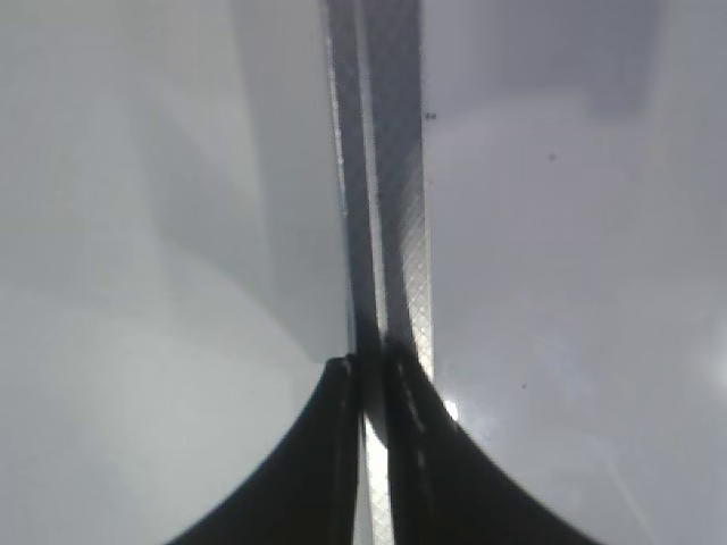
depth reading for the surface at column 510, row 26 (cm) ... 10
the surface at column 239, row 517 camera distance (cm) ... 7
camera depth of the surface at column 81, row 72 (cm) ... 10
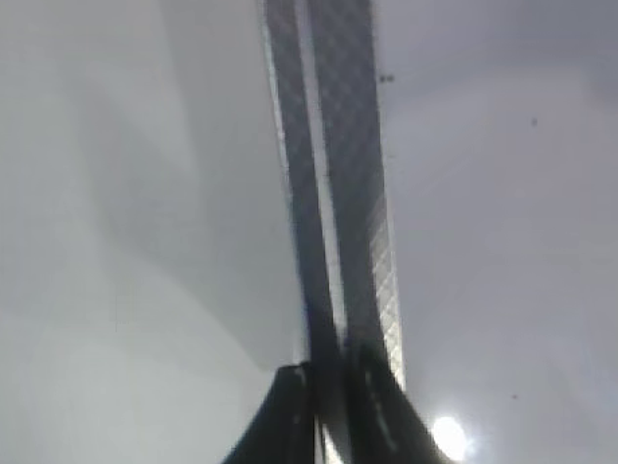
depth reading for the surface at column 77, row 288 (cm) ... 12
the surface at column 62, row 443 camera distance (cm) ... 13
camera depth of the surface at column 143, row 53 (cm) ... 10
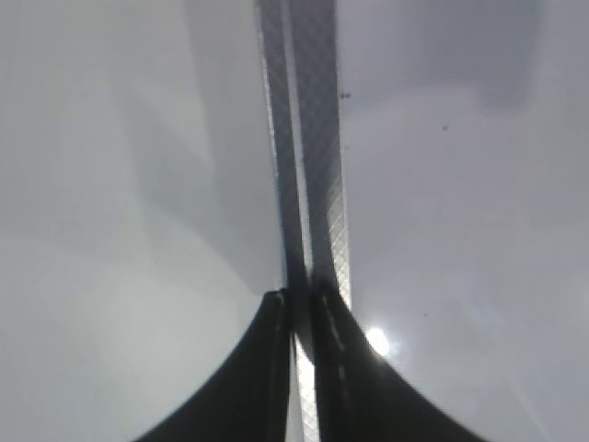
depth reading for the surface at column 98, row 71 (cm) ... 10
the surface at column 266, row 251 camera distance (cm) ... 12
camera depth of the surface at column 451, row 116 (cm) ... 11
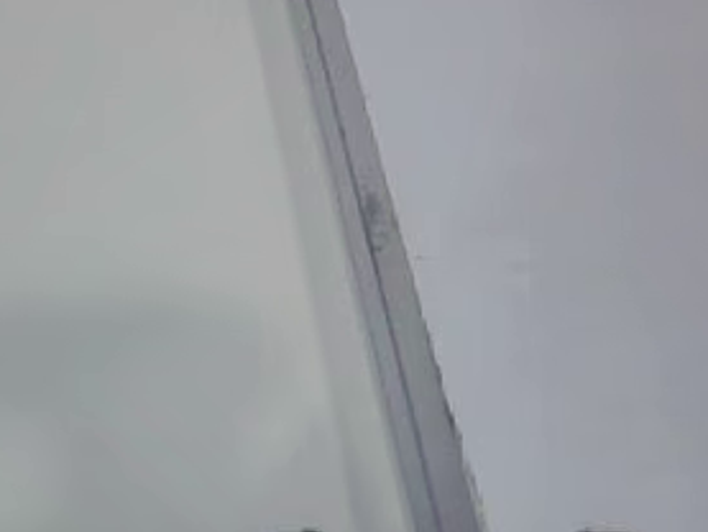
depth reading for the surface at column 430, row 423 (cm) ... 36
the surface at column 123, row 164 camera distance (cm) ... 45
camera depth of the surface at column 318, row 297 (cm) ... 40
